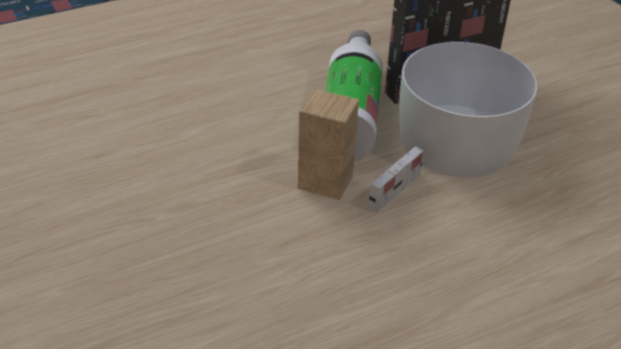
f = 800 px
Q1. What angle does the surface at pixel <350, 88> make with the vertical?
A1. Roughly 89 deg.

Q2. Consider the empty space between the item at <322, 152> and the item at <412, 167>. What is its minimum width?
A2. Roughly 32 millimeters.

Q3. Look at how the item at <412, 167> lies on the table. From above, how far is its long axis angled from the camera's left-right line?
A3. Roughly 51 deg.

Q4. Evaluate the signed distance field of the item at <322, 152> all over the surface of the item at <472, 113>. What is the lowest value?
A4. Roughly 70 millimeters.

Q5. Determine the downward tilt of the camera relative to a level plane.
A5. Roughly 41 deg.

